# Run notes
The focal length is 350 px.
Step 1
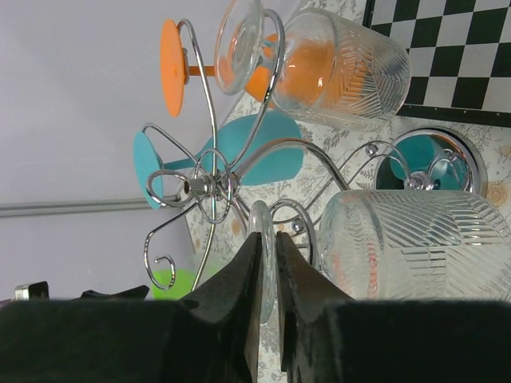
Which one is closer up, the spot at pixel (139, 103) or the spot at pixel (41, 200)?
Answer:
I'd say the spot at pixel (139, 103).
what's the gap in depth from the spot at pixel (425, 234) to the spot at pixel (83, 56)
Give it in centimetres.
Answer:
It's 46 cm deeper.
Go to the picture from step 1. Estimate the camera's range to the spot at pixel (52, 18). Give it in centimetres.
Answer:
The depth is 55 cm.
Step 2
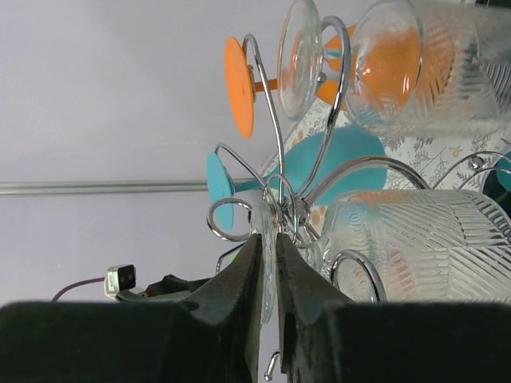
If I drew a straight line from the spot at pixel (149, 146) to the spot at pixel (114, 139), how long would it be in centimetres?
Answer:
Roughly 9 cm.
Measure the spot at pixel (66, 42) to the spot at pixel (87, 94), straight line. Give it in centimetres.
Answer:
Somewhere around 13 cm.
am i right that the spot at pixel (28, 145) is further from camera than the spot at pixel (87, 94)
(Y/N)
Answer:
Y.
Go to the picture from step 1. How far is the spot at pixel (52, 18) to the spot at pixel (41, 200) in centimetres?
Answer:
About 57 cm apart.
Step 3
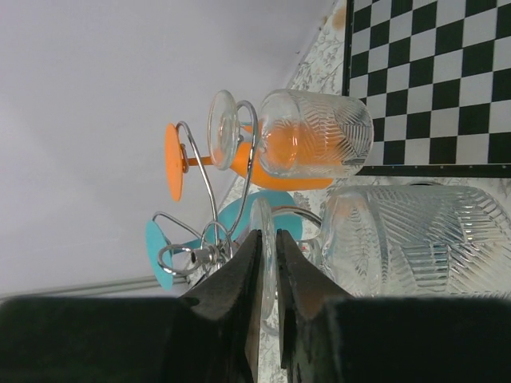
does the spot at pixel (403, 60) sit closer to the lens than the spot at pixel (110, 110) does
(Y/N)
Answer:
Y.
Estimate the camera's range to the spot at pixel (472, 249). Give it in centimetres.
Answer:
The spot at pixel (472, 249) sits about 15 cm away.
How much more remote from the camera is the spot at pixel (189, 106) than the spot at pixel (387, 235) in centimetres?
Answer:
54 cm.
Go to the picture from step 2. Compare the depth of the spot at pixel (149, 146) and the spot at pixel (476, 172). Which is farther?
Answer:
The farther one is the spot at pixel (149, 146).
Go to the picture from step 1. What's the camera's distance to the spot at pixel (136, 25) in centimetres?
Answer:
It's 60 cm away.
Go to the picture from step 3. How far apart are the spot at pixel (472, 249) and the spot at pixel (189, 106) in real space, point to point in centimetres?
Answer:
Roughly 62 cm in a straight line.
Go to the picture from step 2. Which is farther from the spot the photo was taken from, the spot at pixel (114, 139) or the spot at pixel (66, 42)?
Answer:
The spot at pixel (114, 139), by depth.
